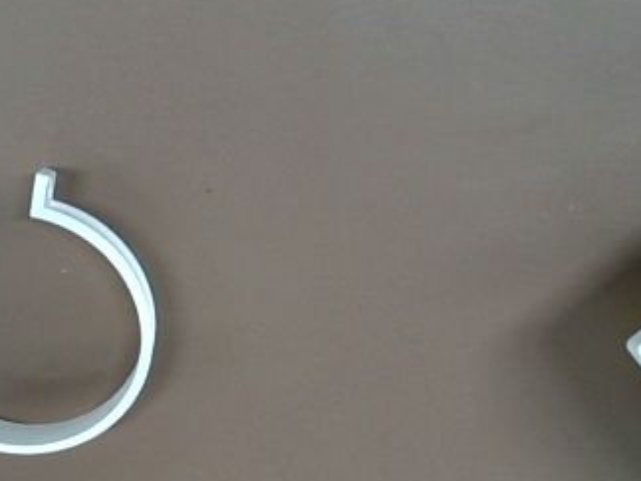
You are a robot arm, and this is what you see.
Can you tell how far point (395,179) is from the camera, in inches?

18.3

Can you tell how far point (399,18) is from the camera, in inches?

17.5

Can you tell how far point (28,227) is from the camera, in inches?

17.3

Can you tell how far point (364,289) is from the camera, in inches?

18.9

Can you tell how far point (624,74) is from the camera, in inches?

18.5

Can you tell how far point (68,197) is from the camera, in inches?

17.3

